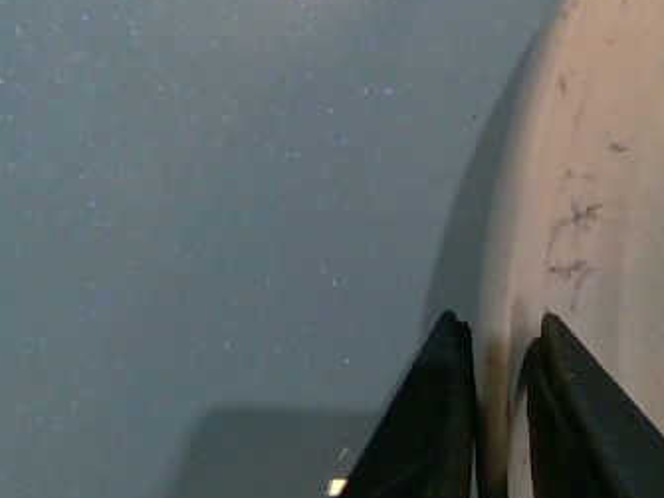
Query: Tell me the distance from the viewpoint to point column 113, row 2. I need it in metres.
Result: around 0.115 m
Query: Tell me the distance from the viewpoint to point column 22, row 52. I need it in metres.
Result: around 0.115 m
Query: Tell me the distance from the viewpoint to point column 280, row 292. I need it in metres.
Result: around 0.124 m
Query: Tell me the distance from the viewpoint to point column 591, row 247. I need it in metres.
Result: around 0.108 m
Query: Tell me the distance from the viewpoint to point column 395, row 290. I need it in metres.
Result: around 0.124 m
